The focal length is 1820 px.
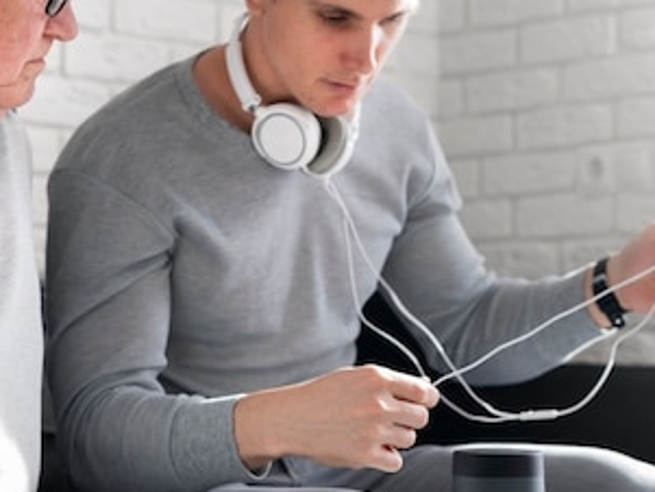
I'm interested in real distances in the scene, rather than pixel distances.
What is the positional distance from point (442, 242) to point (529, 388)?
15.0 inches

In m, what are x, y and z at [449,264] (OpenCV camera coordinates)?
(0.17, 0.03, 2.52)

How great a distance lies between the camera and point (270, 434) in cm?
184

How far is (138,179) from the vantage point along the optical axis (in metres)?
2.16

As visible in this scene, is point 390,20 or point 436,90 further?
point 436,90

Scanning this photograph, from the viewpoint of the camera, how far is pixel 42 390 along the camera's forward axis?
2.13 m

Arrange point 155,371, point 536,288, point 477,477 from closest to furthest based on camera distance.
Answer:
point 477,477 < point 155,371 < point 536,288

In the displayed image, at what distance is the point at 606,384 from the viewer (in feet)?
9.08

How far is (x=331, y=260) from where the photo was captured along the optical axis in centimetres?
232

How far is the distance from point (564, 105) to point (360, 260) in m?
1.19

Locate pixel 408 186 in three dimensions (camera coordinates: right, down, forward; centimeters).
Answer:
(11, -8, 249)

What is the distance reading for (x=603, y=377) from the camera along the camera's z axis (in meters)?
2.53

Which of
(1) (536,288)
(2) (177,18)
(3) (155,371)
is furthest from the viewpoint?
(2) (177,18)

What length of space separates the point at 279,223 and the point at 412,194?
0.31 m

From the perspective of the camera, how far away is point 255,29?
2.21 meters

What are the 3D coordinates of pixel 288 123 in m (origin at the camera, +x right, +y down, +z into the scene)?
(-0.05, -0.15, 2.17)

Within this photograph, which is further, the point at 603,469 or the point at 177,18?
the point at 177,18

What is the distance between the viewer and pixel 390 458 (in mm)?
1735

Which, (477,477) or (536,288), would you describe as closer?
(477,477)

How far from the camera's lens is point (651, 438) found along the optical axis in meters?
2.70

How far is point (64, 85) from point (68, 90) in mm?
10

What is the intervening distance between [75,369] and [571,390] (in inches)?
37.6

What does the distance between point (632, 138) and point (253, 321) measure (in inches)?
52.5
